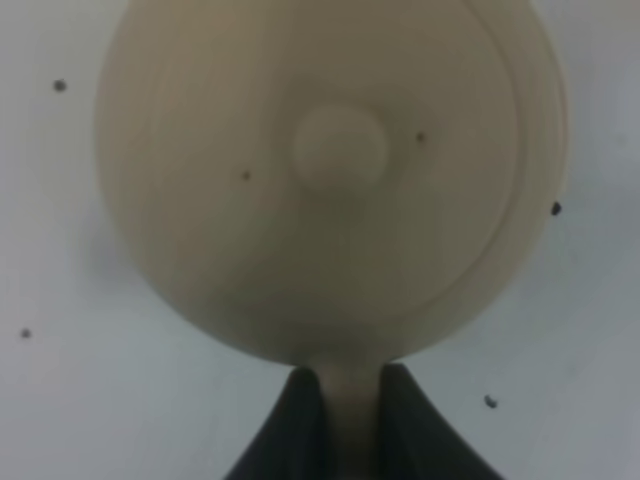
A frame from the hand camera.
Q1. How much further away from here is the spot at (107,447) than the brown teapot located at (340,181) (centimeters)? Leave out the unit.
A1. 2.6

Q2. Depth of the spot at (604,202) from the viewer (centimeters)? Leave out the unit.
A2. 17.5

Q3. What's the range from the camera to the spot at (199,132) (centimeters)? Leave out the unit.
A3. 14.6

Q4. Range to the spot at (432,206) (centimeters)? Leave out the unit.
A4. 15.1

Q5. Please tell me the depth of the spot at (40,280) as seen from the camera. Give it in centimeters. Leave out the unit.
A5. 16.4

